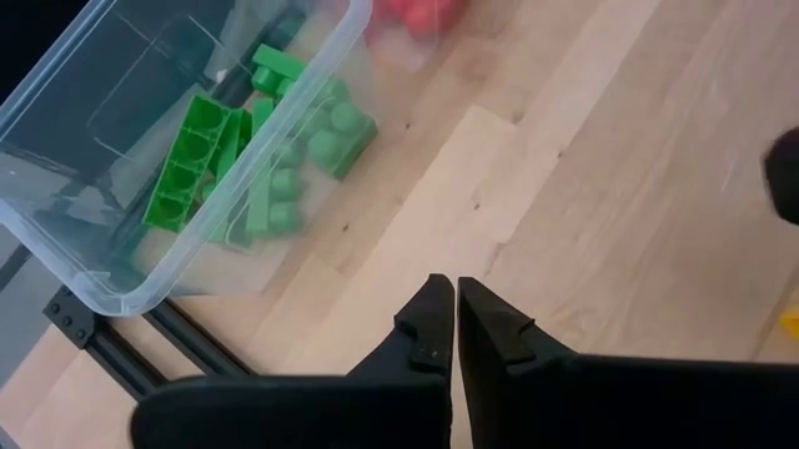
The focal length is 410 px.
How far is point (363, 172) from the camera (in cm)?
38.1
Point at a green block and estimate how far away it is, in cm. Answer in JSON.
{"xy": [337, 144], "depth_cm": 33.9}
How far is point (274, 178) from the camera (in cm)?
27.8
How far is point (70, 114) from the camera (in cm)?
30.7
